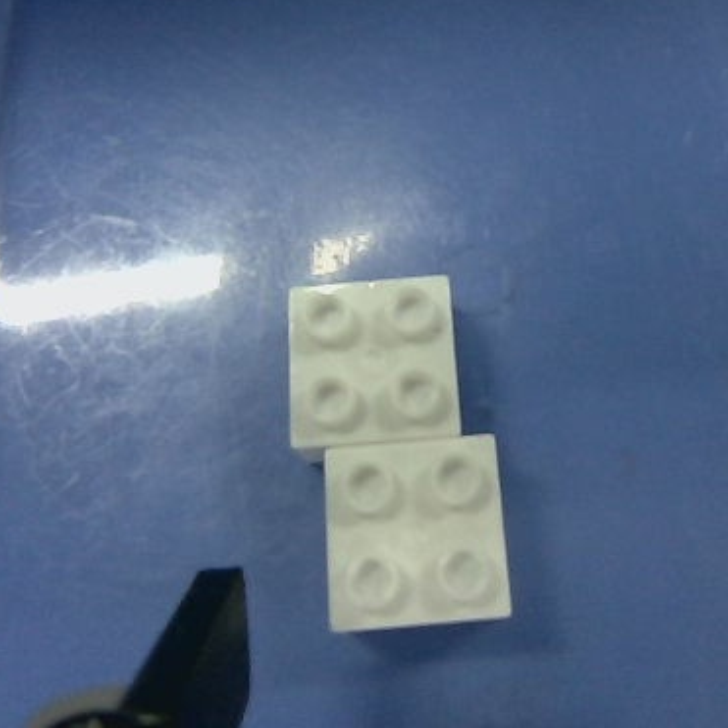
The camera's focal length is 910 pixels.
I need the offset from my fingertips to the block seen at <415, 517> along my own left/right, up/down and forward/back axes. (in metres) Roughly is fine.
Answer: left by 0.02 metres, up by 0.01 metres and forward by 0.00 metres
